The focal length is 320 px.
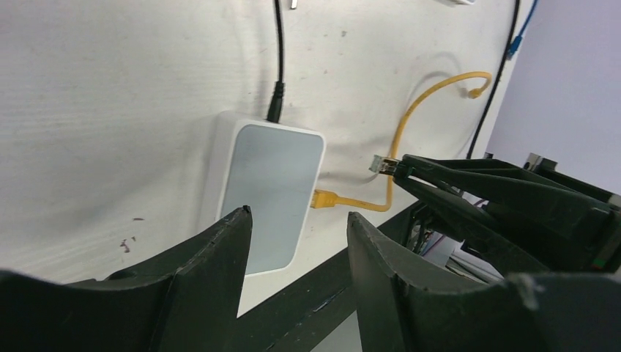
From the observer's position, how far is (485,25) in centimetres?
43.6

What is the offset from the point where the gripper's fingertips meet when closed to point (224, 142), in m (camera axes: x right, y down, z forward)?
(-0.041, -0.037, 0.025)

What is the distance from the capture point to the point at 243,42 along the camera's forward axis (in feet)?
0.58

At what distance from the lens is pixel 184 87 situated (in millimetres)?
161

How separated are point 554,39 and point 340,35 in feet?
2.03

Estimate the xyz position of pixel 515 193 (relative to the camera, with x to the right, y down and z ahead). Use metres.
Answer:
(0.122, 0.008, 0.185)

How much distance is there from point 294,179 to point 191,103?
0.249 feet

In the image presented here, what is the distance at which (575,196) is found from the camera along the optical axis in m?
0.16

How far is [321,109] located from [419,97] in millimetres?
146

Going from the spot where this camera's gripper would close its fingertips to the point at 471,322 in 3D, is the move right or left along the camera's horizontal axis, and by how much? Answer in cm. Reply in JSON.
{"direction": "right", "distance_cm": 2.6}

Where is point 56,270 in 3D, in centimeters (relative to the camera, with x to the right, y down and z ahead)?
(-11.9, 4.2, 14.7)

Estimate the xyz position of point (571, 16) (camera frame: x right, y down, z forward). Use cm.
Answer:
(49.4, -30.7, 58.9)

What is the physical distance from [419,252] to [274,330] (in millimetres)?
364

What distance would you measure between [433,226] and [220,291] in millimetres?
498

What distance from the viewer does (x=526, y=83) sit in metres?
0.66

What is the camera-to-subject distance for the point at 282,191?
0.20 metres

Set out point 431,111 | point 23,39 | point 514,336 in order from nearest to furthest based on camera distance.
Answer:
point 514,336 < point 23,39 < point 431,111

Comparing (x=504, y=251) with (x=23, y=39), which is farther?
(x=504, y=251)

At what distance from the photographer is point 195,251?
0.09m

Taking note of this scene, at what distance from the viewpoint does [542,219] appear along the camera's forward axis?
0.564ft

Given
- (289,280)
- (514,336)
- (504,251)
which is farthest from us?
(289,280)

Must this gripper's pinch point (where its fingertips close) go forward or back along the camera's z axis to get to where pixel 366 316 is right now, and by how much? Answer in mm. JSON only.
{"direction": "back", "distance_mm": 53}

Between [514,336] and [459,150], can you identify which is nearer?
[514,336]

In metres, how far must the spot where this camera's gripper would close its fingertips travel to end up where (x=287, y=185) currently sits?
0.06

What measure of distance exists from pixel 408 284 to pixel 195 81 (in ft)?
0.48

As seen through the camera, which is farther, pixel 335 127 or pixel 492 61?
pixel 492 61

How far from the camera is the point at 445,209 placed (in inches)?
8.58
